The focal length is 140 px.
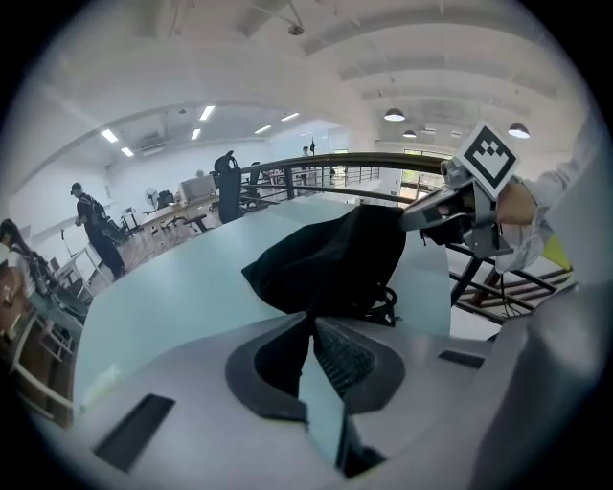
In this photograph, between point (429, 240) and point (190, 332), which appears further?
point (429, 240)

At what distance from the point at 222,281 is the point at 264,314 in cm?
14.5

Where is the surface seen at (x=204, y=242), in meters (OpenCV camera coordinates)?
(-0.381, -0.006, 0.475)

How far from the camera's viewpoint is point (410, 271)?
0.281 meters

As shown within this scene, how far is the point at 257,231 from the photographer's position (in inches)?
20.47

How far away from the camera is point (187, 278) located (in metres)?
0.310

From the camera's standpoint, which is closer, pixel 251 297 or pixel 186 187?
pixel 251 297

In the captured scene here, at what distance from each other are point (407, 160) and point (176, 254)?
1052 mm

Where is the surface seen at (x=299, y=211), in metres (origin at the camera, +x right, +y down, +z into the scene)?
(-0.035, -0.152, 0.669)

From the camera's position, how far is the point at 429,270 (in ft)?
0.899

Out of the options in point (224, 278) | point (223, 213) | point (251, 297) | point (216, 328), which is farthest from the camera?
point (223, 213)

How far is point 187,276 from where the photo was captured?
0.319m

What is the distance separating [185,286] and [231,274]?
126mm

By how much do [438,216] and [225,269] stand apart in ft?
1.412

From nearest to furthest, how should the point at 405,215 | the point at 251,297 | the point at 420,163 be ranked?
1. the point at 405,215
2. the point at 251,297
3. the point at 420,163

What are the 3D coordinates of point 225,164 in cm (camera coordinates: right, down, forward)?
(-64.3, -63.6, 97.5)

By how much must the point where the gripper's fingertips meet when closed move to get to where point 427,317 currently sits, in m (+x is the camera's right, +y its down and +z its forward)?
(0.194, 0.069, 0.075)

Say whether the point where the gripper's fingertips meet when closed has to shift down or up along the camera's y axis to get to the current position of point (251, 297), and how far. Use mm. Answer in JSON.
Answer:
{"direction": "down", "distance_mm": 50}

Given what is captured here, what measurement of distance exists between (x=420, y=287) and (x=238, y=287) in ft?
1.231

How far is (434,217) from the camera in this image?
5.56 inches

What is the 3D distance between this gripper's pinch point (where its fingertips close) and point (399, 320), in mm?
178

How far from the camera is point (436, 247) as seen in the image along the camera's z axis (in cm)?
34.5

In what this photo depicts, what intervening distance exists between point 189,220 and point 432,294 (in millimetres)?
1693

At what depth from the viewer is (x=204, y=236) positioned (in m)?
0.518

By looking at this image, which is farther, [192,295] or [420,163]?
[420,163]

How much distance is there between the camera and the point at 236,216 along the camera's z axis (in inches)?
42.73

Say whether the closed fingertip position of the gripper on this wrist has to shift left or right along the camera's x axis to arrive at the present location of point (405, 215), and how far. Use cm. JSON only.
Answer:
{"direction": "right", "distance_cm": 12.3}
